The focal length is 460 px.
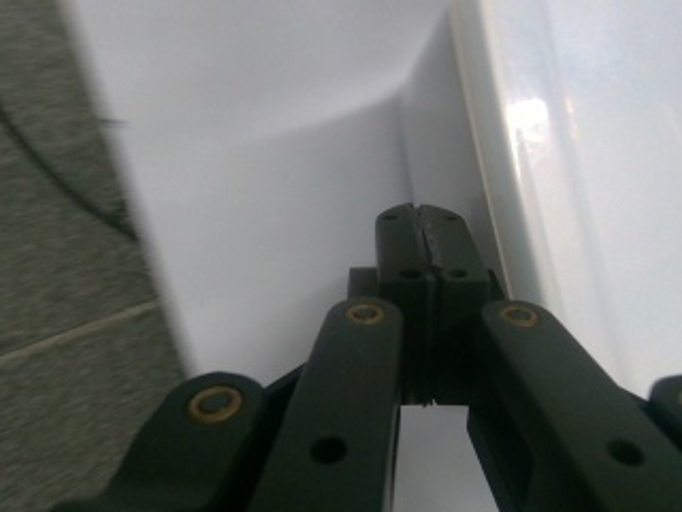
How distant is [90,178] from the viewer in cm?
80.3

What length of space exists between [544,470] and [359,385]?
0.03 m

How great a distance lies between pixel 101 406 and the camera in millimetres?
775

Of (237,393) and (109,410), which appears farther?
(109,410)

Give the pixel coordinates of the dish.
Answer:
(678, 214)

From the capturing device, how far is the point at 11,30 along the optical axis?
80.6 cm

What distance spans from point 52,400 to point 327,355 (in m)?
0.85

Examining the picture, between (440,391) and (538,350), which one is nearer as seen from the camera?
(538,350)

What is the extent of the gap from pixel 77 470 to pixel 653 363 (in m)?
0.85

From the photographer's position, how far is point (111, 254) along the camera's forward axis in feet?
2.61

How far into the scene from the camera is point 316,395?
6.2cm

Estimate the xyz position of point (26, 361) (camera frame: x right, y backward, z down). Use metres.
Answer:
(-0.487, -0.765, 0.165)

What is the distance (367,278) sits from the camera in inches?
3.82

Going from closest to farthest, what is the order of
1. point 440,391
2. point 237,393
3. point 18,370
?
point 237,393
point 440,391
point 18,370

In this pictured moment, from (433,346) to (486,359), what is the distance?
15 millimetres

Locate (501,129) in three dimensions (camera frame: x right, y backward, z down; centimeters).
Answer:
(3.6, -9.9, -2.8)

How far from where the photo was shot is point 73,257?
2.583 feet

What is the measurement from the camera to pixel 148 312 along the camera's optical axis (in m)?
0.80
